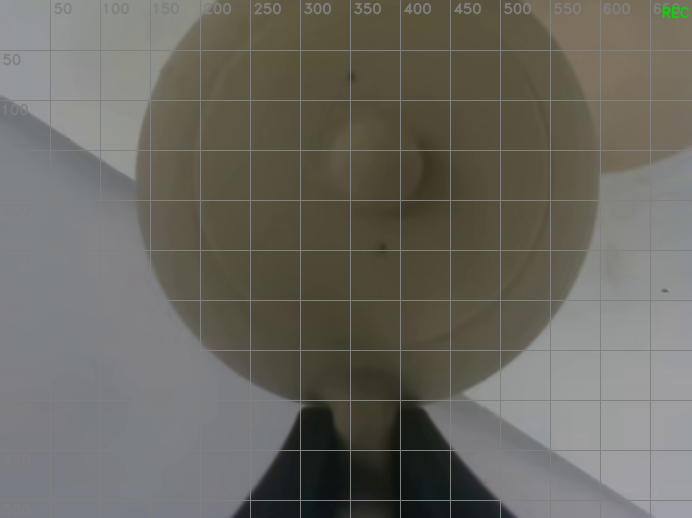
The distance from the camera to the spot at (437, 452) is 9.9 centimeters.
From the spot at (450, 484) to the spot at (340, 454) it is 2.2 centimeters.
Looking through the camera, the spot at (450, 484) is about 9.0 centimeters away.
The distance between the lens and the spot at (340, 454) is 10.5 centimeters.
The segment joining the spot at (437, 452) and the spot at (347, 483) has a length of 1.6 centimeters.
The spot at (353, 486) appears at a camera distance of 10.4 centimeters.
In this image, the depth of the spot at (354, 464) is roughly 10.4 centimeters.
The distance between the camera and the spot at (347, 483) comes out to 10.4 centimeters.
